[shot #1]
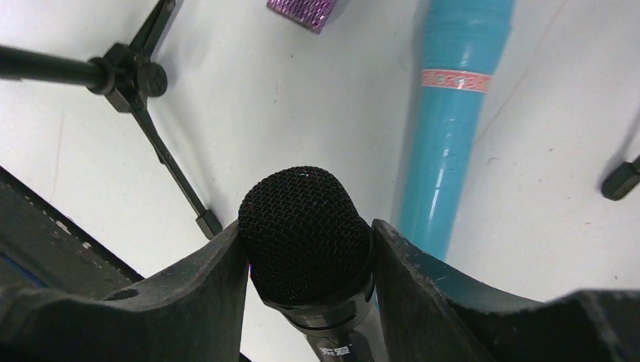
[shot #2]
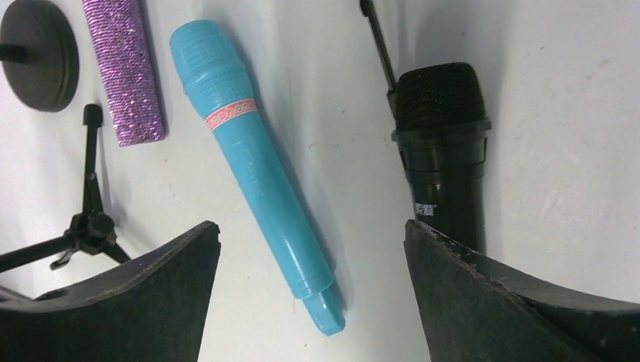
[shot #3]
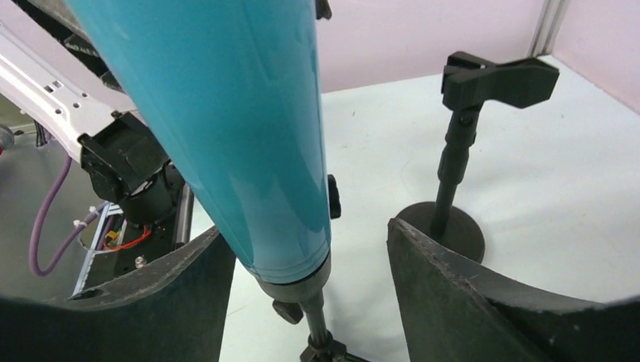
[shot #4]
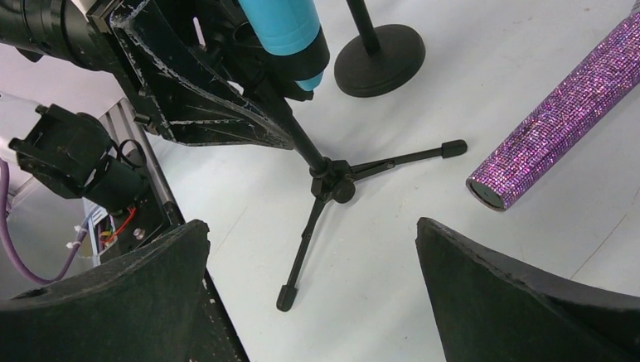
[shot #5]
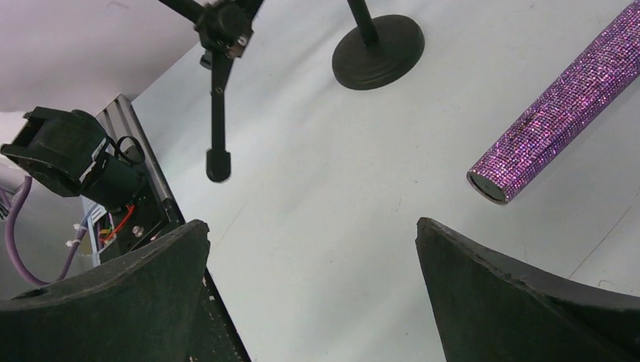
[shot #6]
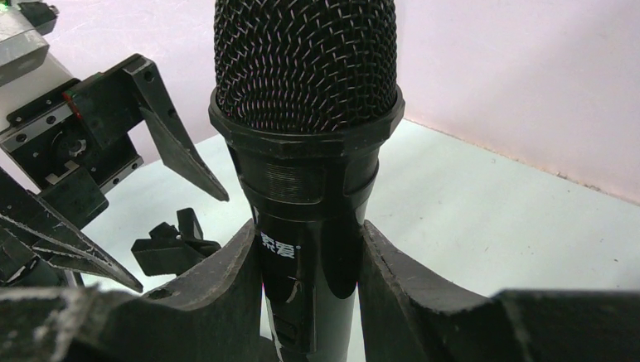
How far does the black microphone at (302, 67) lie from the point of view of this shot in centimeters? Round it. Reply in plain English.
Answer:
It's about 8 centimeters away.
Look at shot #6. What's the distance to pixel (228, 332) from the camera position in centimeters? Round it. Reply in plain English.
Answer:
About 7 centimeters from the camera.
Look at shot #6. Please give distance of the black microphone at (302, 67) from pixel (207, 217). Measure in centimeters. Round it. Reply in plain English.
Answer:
Straight line: 58 centimeters.
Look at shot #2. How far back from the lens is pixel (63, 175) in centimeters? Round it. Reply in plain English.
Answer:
Roughly 39 centimeters from the viewpoint.
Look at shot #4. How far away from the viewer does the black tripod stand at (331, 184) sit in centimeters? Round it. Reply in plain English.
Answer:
Estimated at 32 centimeters.
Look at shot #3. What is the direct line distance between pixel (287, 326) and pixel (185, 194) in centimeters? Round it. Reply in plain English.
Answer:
It's about 26 centimeters.
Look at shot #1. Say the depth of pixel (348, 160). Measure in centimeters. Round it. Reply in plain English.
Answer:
Depth: 24 centimeters.
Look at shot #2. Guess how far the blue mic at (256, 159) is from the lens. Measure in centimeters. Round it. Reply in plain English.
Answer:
Looks like 24 centimeters.
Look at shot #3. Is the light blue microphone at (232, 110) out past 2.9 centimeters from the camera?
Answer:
yes
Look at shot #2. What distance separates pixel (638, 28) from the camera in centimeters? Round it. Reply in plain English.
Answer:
Maybe 17 centimeters.
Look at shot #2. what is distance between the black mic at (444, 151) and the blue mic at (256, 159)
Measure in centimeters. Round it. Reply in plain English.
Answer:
Approximately 12 centimeters.
